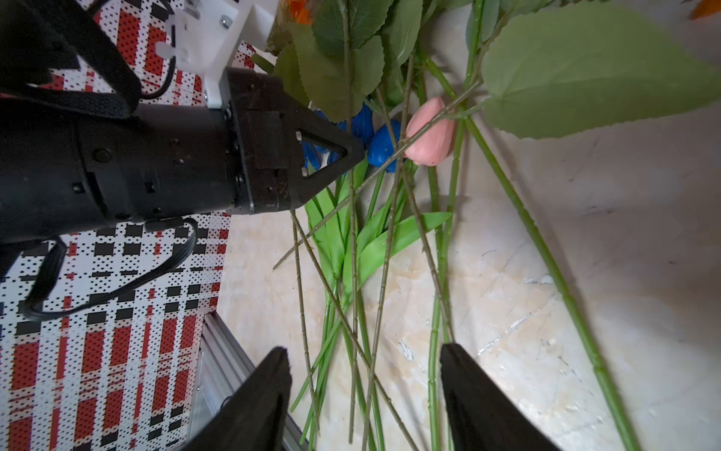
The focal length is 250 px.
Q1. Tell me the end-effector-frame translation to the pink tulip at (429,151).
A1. Right: 4.6 cm, up: 4.9 cm and forward: 12.0 cm.

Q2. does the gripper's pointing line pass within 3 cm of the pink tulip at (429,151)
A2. No.

